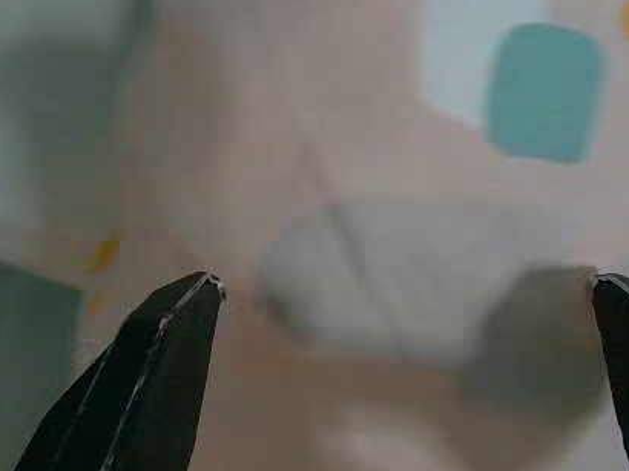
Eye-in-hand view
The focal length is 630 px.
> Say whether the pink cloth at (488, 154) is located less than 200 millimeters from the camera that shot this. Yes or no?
yes
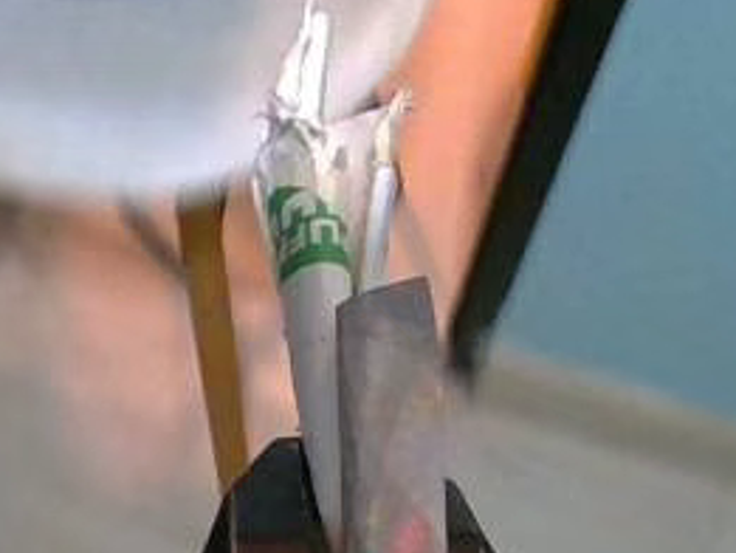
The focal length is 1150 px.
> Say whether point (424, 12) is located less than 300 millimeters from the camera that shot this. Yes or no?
no
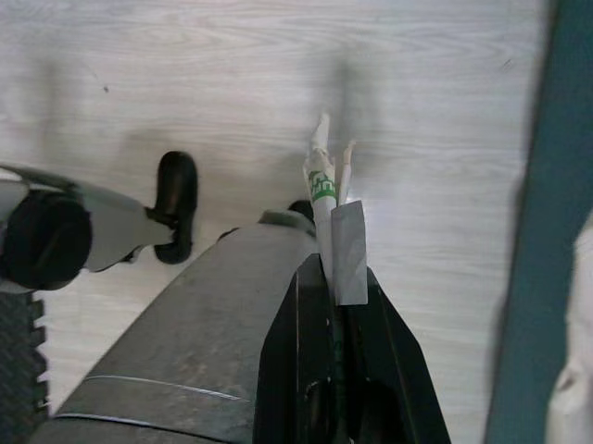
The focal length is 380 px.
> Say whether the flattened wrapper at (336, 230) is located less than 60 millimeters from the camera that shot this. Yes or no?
no
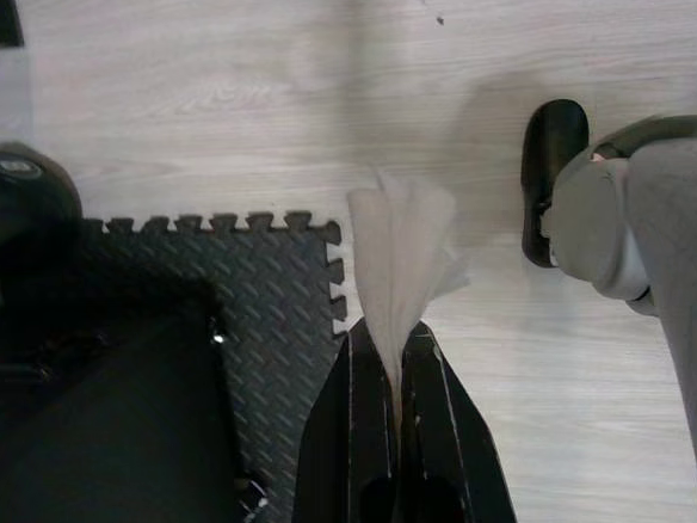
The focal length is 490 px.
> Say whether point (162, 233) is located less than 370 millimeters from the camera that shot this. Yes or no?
no
